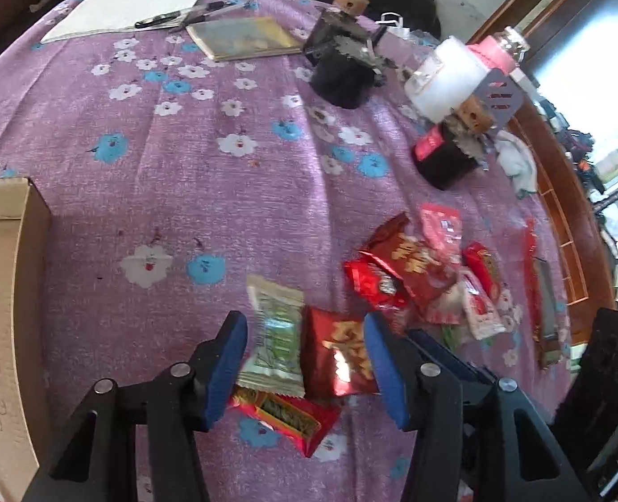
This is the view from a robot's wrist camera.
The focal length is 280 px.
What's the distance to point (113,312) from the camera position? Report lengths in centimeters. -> 10.9 cm
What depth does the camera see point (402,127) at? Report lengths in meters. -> 0.250 m
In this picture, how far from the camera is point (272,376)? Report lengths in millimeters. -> 116 mm
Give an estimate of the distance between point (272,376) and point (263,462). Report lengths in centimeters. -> 5.3 cm
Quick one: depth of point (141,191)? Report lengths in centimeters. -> 13.4 cm
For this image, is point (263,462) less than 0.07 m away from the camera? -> No
